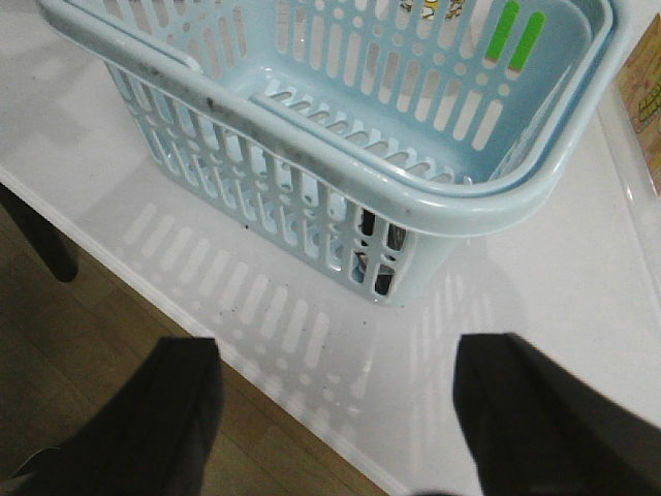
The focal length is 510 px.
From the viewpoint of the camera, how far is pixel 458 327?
387 millimetres

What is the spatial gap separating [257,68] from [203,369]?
448 millimetres

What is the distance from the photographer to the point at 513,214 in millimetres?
224

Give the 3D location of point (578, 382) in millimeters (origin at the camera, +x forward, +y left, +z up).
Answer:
(89, -44, -25)

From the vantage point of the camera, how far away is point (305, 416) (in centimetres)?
34.7

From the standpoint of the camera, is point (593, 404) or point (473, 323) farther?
point (473, 323)

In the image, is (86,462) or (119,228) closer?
(86,462)

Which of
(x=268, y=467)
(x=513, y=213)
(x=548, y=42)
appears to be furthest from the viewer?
(x=268, y=467)

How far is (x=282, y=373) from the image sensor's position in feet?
1.182

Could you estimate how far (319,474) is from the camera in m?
1.027

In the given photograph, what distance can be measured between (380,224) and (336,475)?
0.891 m

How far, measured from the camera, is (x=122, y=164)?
0.447 meters

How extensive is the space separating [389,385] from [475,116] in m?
0.226

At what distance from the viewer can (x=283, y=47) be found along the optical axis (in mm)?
487

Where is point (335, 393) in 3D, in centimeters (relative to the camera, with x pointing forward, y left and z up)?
(35.6, -0.5, -11.0)

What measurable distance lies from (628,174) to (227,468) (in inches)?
35.25

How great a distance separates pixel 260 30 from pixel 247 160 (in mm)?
216

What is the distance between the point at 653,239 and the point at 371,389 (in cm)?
28.1

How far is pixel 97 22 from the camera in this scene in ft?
0.858

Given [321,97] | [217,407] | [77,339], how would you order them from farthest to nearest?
1. [77,339]
2. [321,97]
3. [217,407]

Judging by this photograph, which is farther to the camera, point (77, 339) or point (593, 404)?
point (77, 339)

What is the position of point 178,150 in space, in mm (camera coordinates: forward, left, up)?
(372, 109, 62)

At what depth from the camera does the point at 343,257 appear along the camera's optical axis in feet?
1.146
